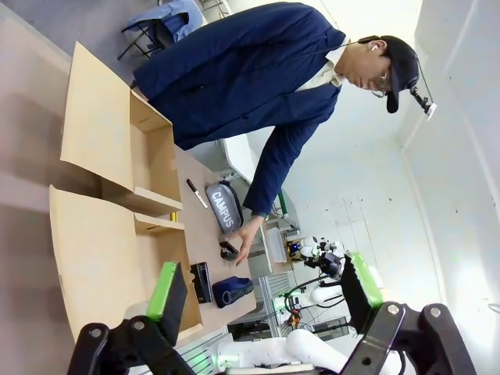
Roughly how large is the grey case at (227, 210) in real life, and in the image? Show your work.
True size ≈ 20.7 cm
Endpoints: (215, 182), (236, 229)
Apparent size = √((236 - 215)² + (229 - 182)²) = 51 px
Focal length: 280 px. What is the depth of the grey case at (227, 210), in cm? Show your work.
Distance = focal length × true size / apparent size = 280 × 20.7 / 51 = 113.6 cm
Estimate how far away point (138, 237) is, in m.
0.583
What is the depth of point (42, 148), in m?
0.382
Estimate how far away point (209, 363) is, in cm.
91.0
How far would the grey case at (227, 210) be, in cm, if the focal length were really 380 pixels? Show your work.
Distance = focal length × true size / apparent size = 380 × 20.7 / 51 = 154.2 cm
